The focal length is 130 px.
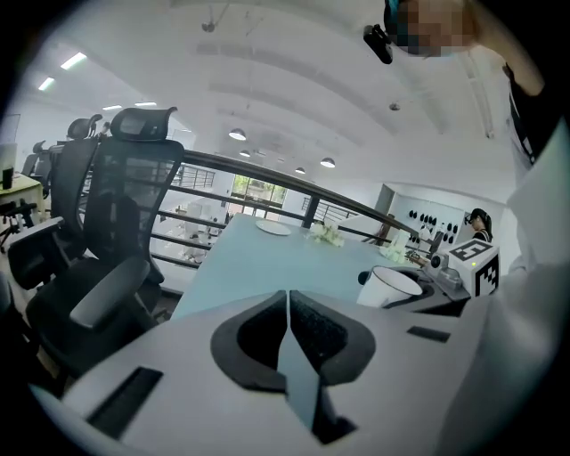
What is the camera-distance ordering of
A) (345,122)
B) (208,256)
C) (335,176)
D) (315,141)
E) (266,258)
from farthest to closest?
(335,176)
(315,141)
(345,122)
(266,258)
(208,256)

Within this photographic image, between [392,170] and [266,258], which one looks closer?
[266,258]

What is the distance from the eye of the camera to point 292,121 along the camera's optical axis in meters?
3.883

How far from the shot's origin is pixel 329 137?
13.779 feet

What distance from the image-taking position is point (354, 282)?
31.8 centimetres

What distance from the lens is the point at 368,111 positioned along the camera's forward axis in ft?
8.181

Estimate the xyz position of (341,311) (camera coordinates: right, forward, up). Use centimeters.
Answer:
(3.3, 6.8, -5.1)

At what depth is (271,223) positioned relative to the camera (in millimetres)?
617

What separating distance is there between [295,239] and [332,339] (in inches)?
18.56

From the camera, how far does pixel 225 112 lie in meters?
3.641

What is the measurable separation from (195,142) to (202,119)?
906 mm

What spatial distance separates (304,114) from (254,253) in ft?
15.557

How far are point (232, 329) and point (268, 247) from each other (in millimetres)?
333

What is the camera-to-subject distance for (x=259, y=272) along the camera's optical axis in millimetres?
258

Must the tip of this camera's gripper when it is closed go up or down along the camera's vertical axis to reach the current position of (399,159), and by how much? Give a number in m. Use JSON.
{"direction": "up", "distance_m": 1.816}

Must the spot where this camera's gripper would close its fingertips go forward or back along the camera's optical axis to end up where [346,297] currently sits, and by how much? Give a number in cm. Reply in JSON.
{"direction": "forward", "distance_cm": 14.0}

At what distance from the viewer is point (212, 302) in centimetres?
15.6

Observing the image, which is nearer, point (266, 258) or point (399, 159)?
point (266, 258)

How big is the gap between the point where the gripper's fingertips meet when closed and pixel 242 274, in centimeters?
15.8

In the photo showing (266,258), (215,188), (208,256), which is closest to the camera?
(208,256)

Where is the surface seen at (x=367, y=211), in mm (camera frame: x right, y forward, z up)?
(684, 1011, 117)

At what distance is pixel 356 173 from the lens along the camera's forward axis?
4.245 meters

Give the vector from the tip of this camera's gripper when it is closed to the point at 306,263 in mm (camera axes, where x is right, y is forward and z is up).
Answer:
(52, 249, -50)

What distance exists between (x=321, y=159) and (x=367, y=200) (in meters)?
3.011

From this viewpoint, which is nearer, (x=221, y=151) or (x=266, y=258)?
(x=266, y=258)

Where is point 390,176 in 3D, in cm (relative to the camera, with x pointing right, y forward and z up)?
(288.4, 299.8, 133.7)

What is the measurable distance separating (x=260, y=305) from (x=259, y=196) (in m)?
7.266
